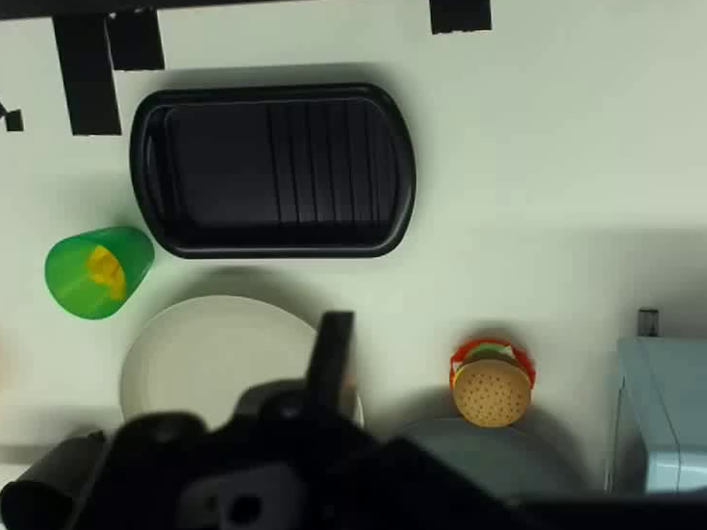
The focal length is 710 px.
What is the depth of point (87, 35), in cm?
62.9
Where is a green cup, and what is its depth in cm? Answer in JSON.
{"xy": [97, 264], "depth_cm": 63.3}
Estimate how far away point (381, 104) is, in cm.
58.7
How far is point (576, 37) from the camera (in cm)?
57.4
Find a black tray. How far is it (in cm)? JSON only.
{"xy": [272, 167], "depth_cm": 63.9}
